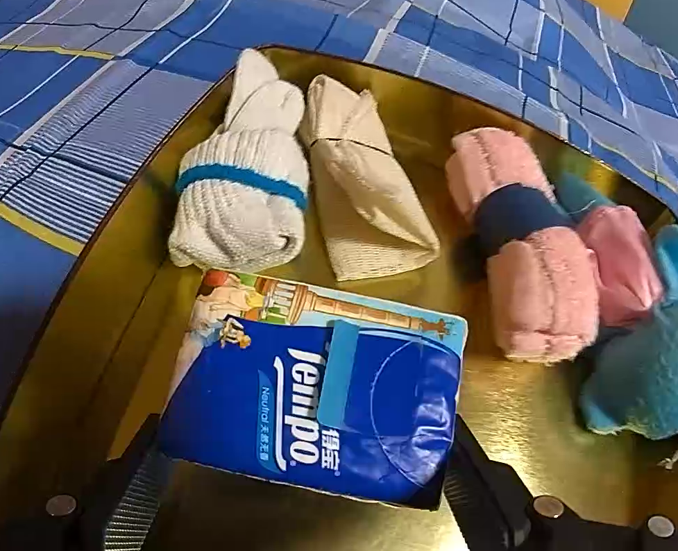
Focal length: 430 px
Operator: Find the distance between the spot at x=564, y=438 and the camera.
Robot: 0.169 metres.
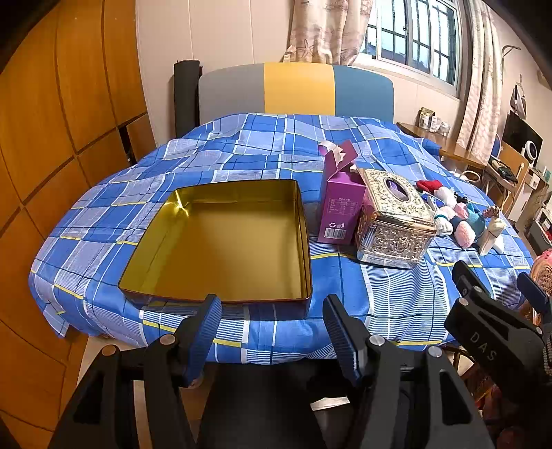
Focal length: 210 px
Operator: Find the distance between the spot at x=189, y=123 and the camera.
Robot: 1.103 metres.
